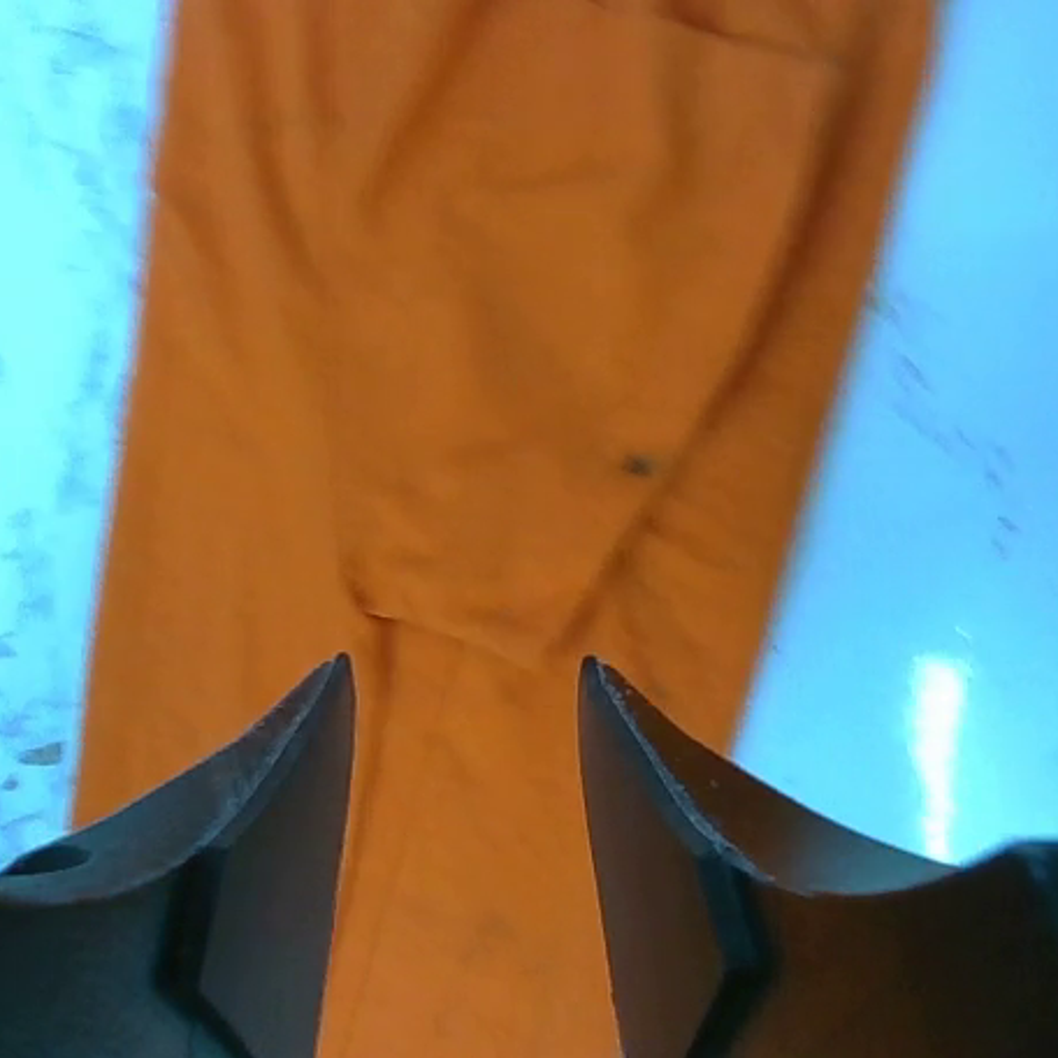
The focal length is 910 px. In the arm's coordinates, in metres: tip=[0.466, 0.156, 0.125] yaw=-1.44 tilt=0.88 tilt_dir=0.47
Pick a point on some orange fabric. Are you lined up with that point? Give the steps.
Orange fabric: at (504, 295)
Where the gripper would land if it went straight down: (614, 616)
Error right in the image ≈ -0.031 m
Error up in the image ≈ 0.089 m
Image right, in the arm's axes = (cos(yaw), sin(yaw)) = (cos(-1.44), sin(-1.44)) = (0.130, -0.991)
Image up, in the arm's axes = (-sin(yaw), cos(yaw)) = (0.991, 0.130)
Move = error right × image right + error up × image up = -0.031 × (0.130, -0.991) + 0.089 × (0.991, 0.130) = (0.084, 0.042) m
Target = tip + move = (0.466, 0.156) + (0.084, 0.042) = (0.550, 0.198) m
Length of the move = √(0.084² + 0.042²) = 0.094 m
Lined up (within 0.02 m)? 0.094 ≥ 0.02, so no
